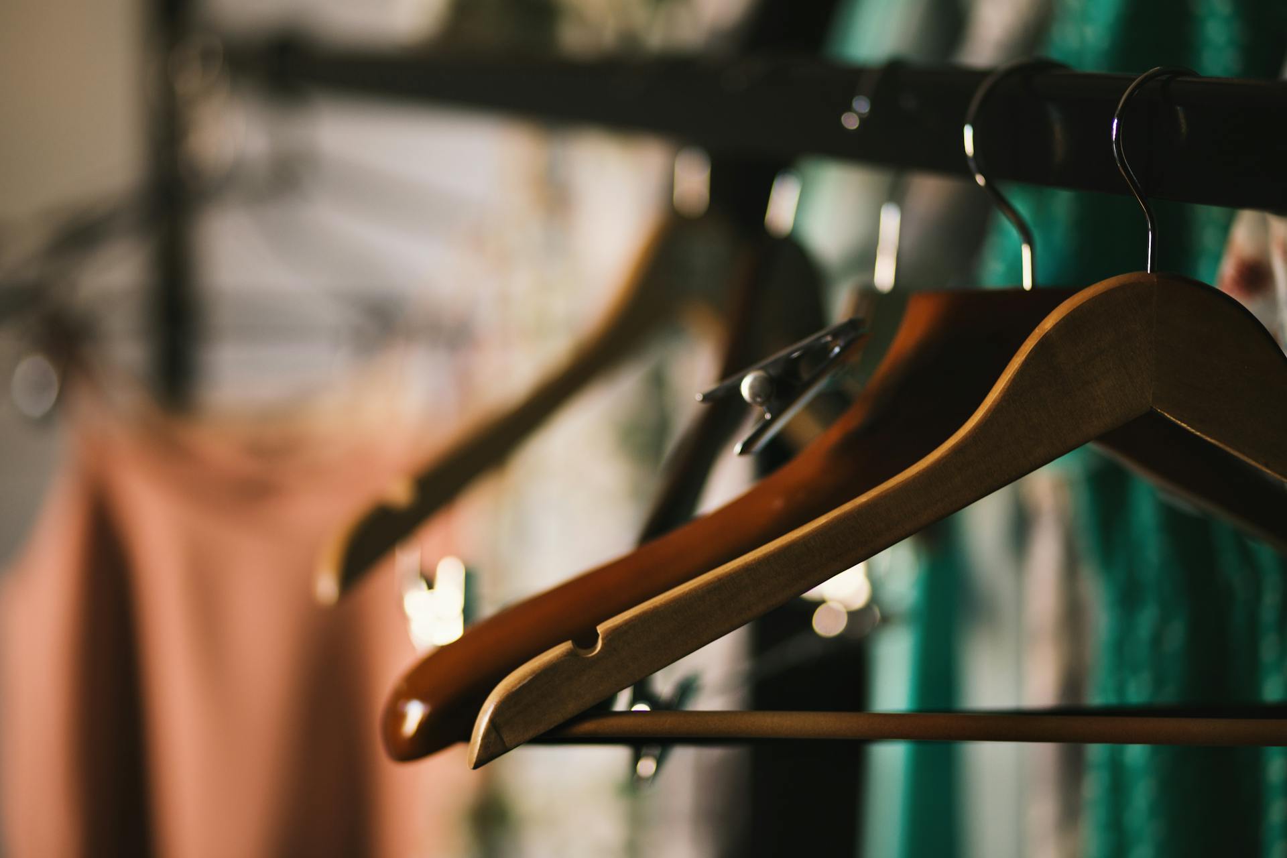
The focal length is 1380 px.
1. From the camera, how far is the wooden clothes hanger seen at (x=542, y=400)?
Approx. 55.7 cm.
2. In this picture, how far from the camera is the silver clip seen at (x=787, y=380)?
Approx. 38.5 cm.
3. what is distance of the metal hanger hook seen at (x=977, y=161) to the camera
Approx. 40.0 cm.
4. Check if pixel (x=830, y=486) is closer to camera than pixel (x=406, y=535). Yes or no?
Yes.
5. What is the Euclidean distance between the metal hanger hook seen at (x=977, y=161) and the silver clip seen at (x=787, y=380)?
Approx. 8.7 cm.
